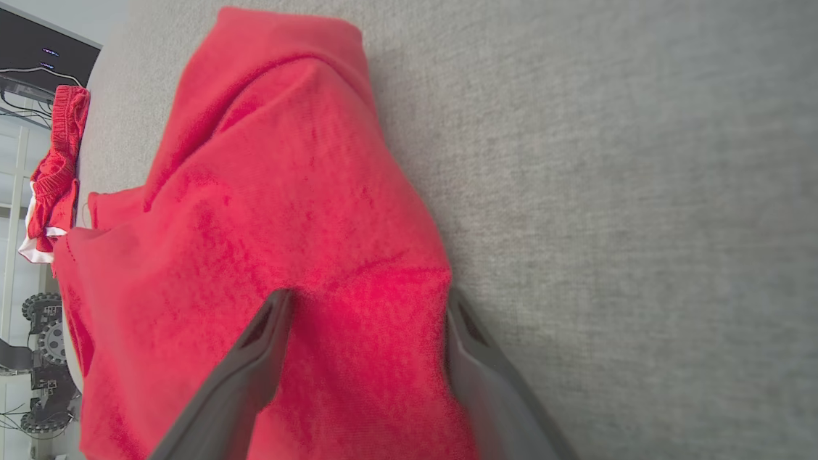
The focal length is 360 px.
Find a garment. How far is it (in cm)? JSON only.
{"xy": [56, 185], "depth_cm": 39.0}
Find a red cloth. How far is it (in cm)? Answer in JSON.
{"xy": [275, 205], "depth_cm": 9.8}
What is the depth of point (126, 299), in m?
0.124
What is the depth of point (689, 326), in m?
0.061
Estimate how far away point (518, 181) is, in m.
0.080
